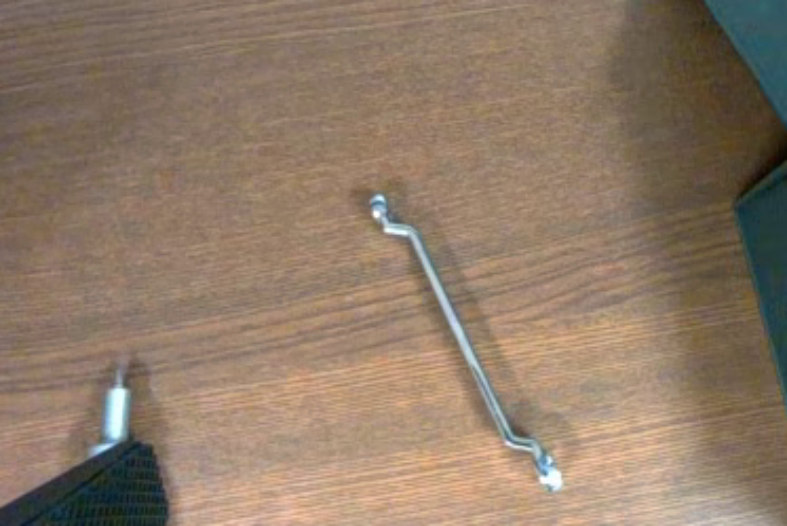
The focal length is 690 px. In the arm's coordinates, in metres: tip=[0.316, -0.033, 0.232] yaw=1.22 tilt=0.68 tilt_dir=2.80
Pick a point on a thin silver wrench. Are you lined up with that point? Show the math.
Thin silver wrench: pixel (520, 442)
Spot straight below the gripper: (491, 417)
Gap right in the picture ~ 0.013 m
Gap up in the picture ~ -0.010 m
Picture right, in the arm's axes = (cos(yaw), sin(yaw)) = (cos(1.22), sin(1.22)) = (0.344, 0.939)
Picture up, in the arm's axes = (-sin(yaw), cos(yaw)) = (-0.939, 0.344)
Move = gap right * picture right + gap up * picture up = 0.013 * (0.344, 0.939) + (-0.010) * (-0.939, 0.344) = (0.014, 0.009) m
Goal = tip + move = (0.316, -0.033) + (0.014, 0.009) = (0.330, -0.024) m
Distance to move = sqrt(0.014**2 + 0.009**2) = 0.017 m
Lined up (within 0.02 m)? 0.017 < 0.02, so yes
